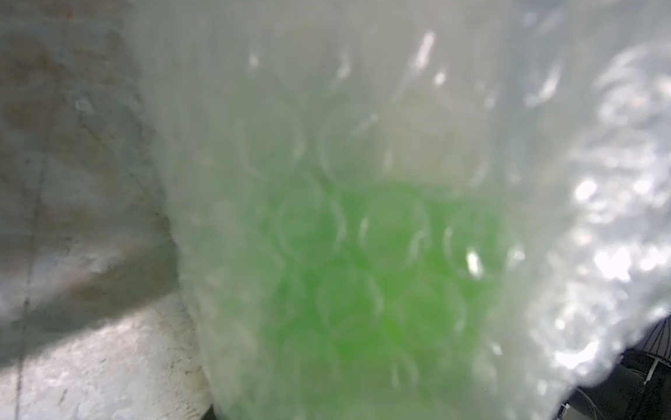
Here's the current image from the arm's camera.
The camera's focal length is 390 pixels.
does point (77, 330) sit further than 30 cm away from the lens nope
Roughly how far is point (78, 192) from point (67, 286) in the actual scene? 2.2 cm
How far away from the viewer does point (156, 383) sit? 12.2 cm
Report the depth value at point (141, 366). 11.7 cm
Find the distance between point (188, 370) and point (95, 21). 9.4 cm
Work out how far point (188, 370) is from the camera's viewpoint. 12.7 cm
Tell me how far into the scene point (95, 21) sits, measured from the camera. 8.6 cm
